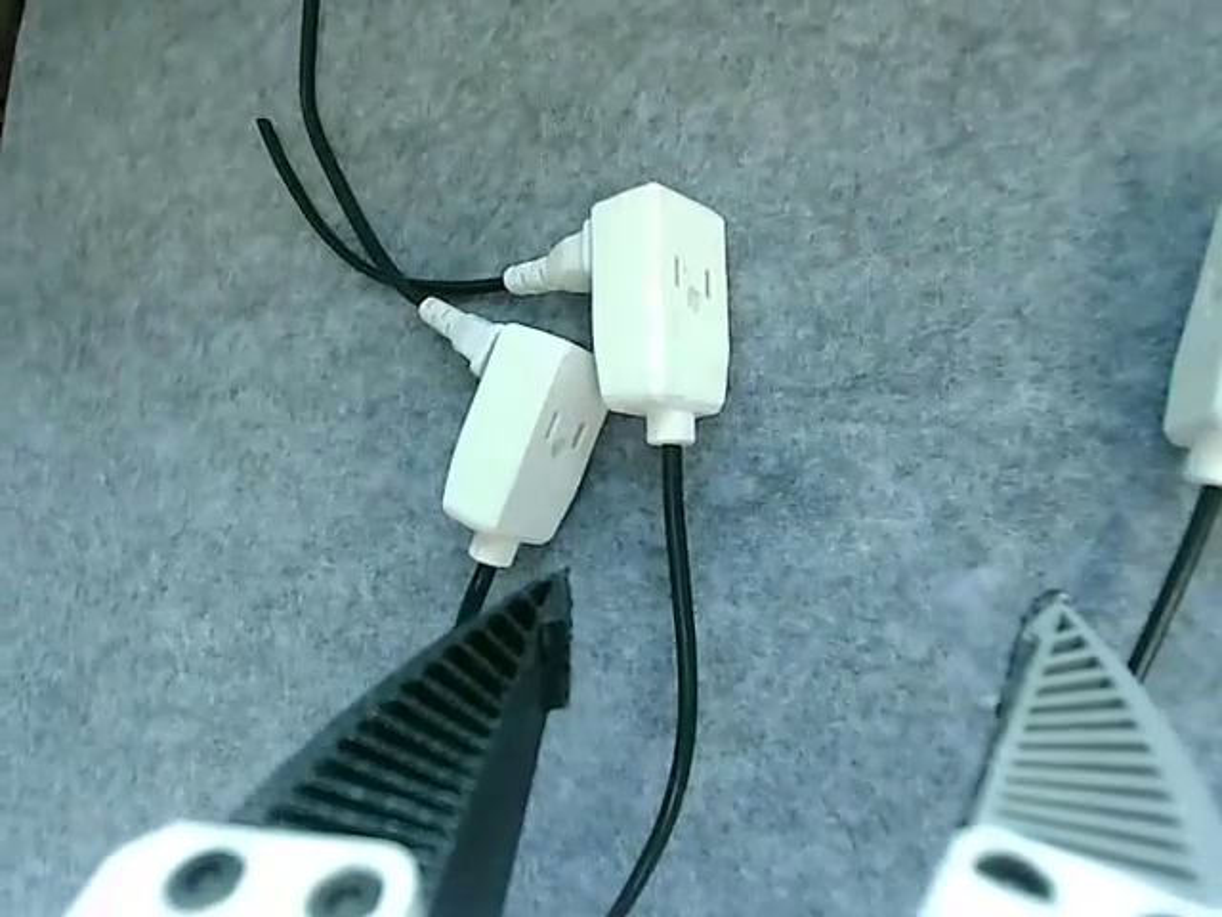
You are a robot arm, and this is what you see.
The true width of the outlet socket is 3.1 centimetres.
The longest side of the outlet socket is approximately 5.4 centimetres.
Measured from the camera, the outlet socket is 18.6 centimetres away.
